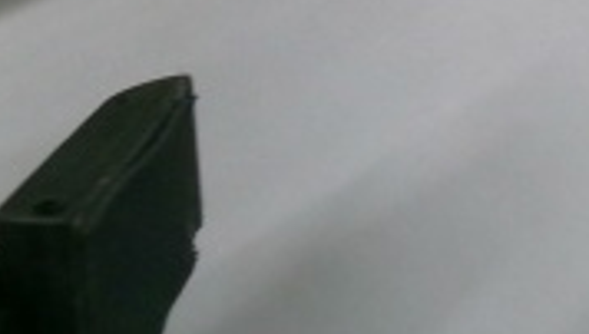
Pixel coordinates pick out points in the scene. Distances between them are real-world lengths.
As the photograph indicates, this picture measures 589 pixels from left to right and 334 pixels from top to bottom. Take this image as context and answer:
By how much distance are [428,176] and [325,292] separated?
3.1cm

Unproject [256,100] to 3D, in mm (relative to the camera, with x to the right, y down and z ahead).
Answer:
(-8, -14, 153)

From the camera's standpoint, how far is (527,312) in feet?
0.431

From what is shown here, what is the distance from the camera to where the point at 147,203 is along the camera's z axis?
0.266 feet

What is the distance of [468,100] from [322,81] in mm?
32

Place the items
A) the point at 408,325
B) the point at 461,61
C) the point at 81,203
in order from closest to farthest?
the point at 81,203 < the point at 408,325 < the point at 461,61

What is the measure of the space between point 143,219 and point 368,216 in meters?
0.068

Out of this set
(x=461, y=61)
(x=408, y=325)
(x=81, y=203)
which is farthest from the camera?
(x=461, y=61)

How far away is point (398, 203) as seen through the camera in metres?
0.142

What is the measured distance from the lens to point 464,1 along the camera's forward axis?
0.162 m

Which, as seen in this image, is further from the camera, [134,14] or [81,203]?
[134,14]

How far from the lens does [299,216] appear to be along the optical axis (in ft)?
0.464

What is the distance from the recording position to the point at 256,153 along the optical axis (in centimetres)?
14.8

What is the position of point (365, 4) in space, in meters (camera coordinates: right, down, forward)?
(0.017, -0.037, 0.163)

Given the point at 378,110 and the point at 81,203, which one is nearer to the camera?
the point at 81,203

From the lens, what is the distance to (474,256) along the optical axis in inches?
5.36

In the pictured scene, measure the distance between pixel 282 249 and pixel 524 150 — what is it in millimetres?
53

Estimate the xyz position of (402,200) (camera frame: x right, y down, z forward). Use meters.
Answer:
(0.021, 0.006, 0.142)

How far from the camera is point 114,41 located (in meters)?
0.160

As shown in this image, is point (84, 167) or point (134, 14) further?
point (134, 14)

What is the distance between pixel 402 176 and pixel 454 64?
0.099ft

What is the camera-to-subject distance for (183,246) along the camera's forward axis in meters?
0.093
